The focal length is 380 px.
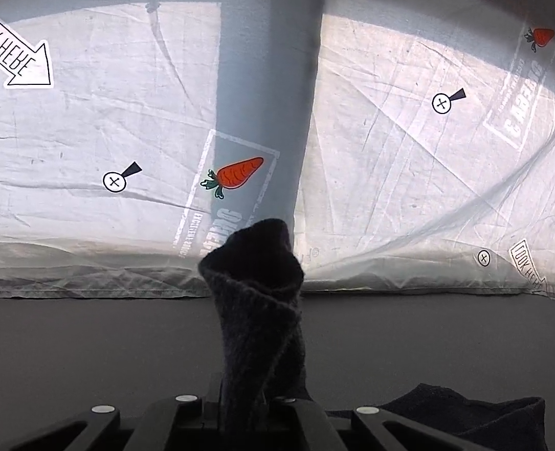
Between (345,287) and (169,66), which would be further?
(345,287)

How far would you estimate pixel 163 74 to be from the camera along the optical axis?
0.37 metres

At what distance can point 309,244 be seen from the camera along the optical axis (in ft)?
1.61

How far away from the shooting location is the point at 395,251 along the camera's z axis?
1.728 feet

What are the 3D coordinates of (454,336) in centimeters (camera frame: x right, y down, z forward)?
(24.6, 14.1, 46.8)

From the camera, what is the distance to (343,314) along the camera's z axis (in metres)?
0.48

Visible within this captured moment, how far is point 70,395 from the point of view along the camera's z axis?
304 mm

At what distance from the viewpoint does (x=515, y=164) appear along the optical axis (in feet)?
1.63

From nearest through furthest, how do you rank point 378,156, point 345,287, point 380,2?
point 380,2, point 378,156, point 345,287

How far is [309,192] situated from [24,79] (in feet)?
1.18

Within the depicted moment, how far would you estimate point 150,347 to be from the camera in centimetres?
38.3

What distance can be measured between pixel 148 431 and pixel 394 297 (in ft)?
1.66

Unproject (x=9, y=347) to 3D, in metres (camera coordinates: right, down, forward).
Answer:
(-0.305, 0.129, 0.342)

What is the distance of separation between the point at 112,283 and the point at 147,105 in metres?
0.23

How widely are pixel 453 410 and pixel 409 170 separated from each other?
0.29 metres

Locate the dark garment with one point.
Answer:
(257,324)

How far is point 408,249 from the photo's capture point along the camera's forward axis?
533 mm

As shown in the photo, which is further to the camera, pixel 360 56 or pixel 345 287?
pixel 345 287
